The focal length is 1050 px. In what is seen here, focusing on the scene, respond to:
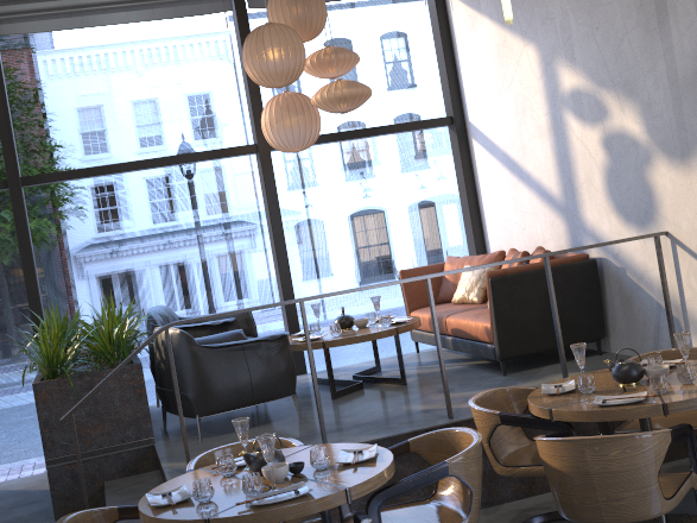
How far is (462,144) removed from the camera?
9.53m

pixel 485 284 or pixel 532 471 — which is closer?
pixel 532 471

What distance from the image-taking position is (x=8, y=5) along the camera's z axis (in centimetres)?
859

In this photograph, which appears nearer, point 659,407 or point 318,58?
point 659,407

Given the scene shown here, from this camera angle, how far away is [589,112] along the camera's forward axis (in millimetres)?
7225

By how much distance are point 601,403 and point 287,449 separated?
58.6 inches

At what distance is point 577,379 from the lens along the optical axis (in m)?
5.56

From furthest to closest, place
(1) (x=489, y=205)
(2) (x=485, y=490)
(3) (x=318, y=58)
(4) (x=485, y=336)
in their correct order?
(1) (x=489, y=205) > (3) (x=318, y=58) > (4) (x=485, y=336) > (2) (x=485, y=490)

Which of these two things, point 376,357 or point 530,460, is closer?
point 530,460

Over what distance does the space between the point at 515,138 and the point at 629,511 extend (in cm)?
468

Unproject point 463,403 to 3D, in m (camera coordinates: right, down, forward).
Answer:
(0.72, 0.89, 6.59)

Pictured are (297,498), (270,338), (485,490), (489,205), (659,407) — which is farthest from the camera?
(489,205)

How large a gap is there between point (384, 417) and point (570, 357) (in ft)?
5.86

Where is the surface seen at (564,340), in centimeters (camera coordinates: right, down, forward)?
(152, 56, 739)

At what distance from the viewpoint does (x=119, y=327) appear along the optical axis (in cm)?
720

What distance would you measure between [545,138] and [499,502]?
3016 millimetres

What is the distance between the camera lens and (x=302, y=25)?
26.2 feet

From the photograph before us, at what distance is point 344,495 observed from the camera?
412cm

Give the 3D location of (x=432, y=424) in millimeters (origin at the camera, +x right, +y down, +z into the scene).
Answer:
(489, 942, 6107)

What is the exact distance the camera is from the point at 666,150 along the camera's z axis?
6.37 m

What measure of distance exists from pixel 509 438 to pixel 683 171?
1.95 metres

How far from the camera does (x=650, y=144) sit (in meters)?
6.54

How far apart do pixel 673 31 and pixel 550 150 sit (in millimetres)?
1964
